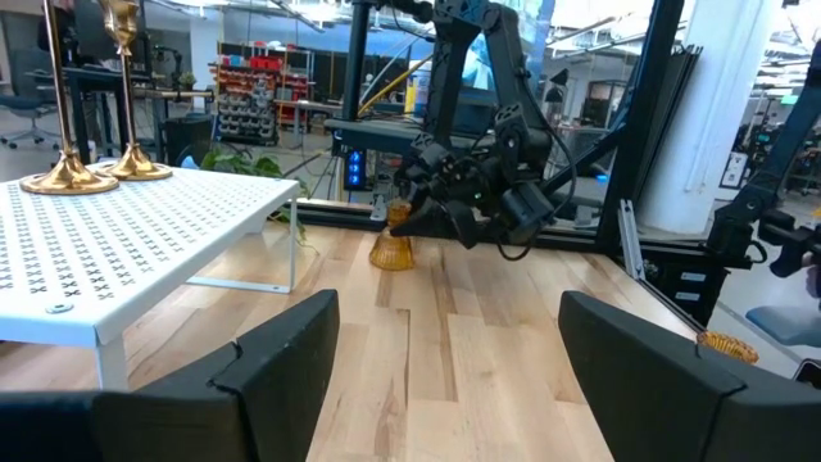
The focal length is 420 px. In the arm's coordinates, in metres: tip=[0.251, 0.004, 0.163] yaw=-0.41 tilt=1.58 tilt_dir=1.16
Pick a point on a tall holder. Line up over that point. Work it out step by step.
Tall holder: pixel (69, 179)
Going straight down, the gripper lands: below the image
Gap right in the image ≈ -0.332 m
Gap up in the image ≈ 0.284 m
Image right, in the arm's axes = (cos(yaw), sin(yaw)) = (cos(-0.41), sin(-0.41)) = (0.917, -0.399)
Image up, in the arm's axes = (-sin(yaw), cos(yaw)) = (0.399, 0.917)
Move = gap right * image right + gap up * image up = -0.332 * (0.917, -0.399) + 0.284 * (0.399, 0.917) = (-0.191, 0.393) m
New position = tip + move = (0.251, 0.004) + (-0.191, 0.393) = (0.060, 0.397) m
Length of the move = sqrt((-0.191)^2 + 0.393^2) = 0.437 m
Lined up before moving (within 0.02 m)? 0.437 >= 0.02, so no
